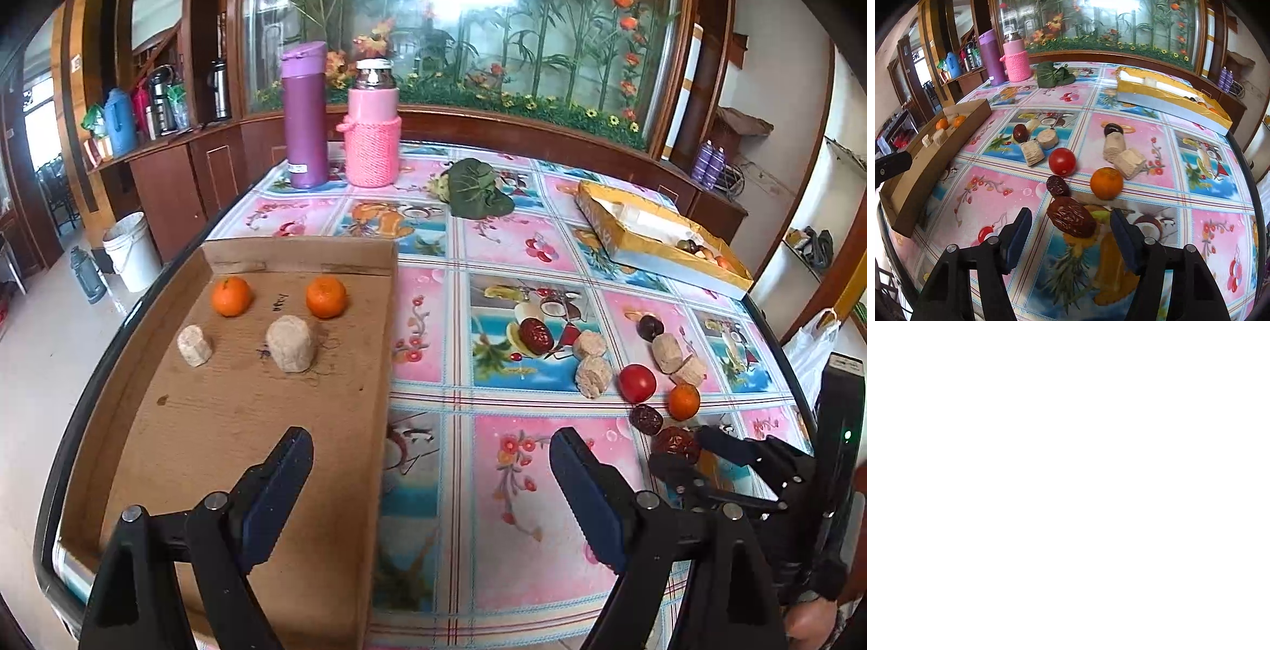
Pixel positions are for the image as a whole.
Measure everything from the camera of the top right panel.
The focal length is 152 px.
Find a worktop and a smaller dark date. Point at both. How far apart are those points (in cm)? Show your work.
Worktop: at (1183, 157), depth ≈ 17.3 cm
Smaller dark date: at (1057, 186), depth ≈ 14.3 cm
Gap across the image ≈ 17.9 cm
Depth gap = 17.3 - 14.3 = 3.0 cm
Total distance = √(gap across the image² + depth gap²) = √(17.9² + 3.0²) = 18.1 cm
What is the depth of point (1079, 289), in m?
0.095
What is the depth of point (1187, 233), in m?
0.112
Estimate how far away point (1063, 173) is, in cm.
15.6
